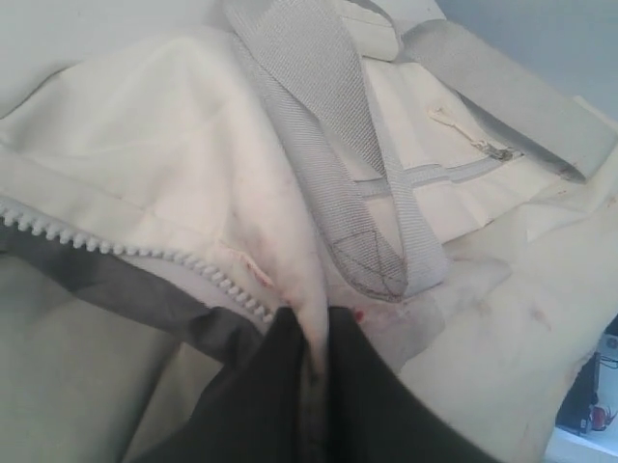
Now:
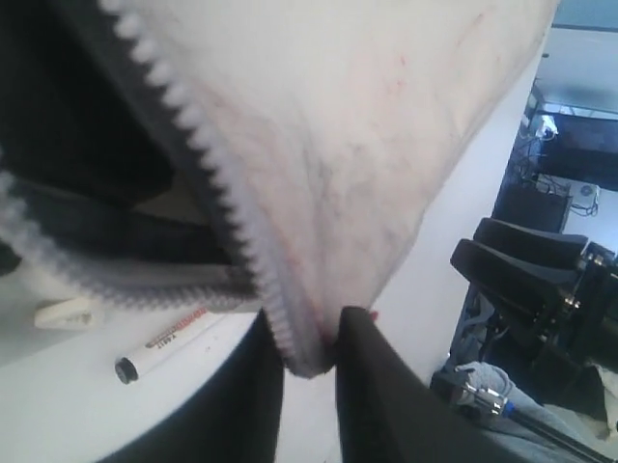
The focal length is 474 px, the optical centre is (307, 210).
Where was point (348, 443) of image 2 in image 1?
on the gripper
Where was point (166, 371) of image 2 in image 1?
out of view
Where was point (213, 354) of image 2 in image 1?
out of view
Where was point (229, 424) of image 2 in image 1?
on the gripper
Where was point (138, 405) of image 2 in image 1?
out of view
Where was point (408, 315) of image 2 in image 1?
out of view
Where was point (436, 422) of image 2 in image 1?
on the gripper
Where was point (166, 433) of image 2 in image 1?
on the gripper
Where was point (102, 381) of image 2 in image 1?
out of view
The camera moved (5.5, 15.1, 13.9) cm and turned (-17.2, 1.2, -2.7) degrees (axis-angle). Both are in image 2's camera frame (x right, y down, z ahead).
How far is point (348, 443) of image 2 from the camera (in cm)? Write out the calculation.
Same point in image 1: it moves with the camera, so can't triangulate
Estimated depth ~ 9.9 cm
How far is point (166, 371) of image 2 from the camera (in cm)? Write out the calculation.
Same point in image 1: out of view, so can't triangulate
Estimated depth ~ 28.3 cm
